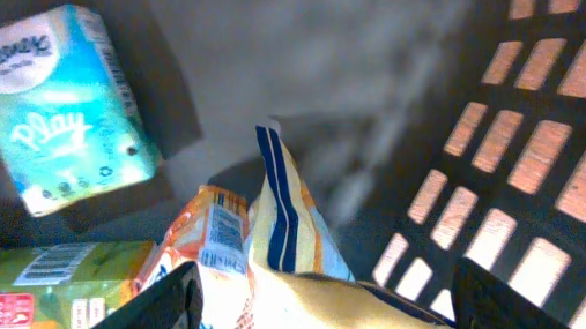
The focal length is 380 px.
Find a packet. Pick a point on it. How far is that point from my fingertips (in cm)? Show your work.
Where the fingertips would meet: pixel (325, 280), depth ≈ 9.5 cm
Packet: pixel (42, 79), depth ≈ 15.1 cm
Forward = object depth - fingertip depth = 15.1 - 9.5 = 5.6 cm
Right of the fingertips ≈ -11.5 cm
Down from the fingertips ≈ -6.2 cm
Total distance = √(forward² + right² + down²) = √(5.6² + (-11.5)² + (-6.2)²) = 14.2 cm
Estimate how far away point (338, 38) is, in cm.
18.5
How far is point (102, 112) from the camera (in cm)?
15.9
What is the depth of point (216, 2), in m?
0.176
